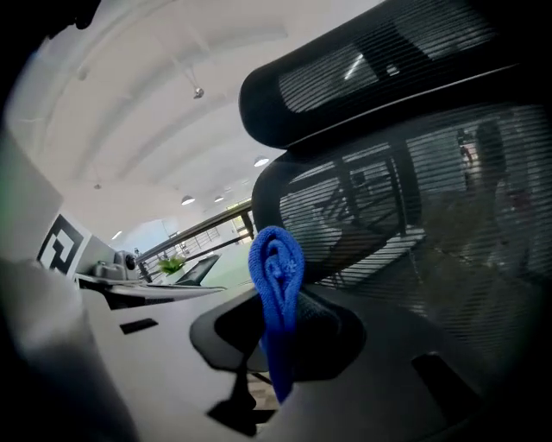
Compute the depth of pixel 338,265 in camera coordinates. About 13.6 cm
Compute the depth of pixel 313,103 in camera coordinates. About 10.1 cm
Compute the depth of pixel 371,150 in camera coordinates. About 9.6 cm
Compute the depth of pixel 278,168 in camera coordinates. About 17.1 cm
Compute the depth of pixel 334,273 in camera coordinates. About 14.1 cm
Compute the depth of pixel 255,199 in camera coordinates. About 20.5 cm
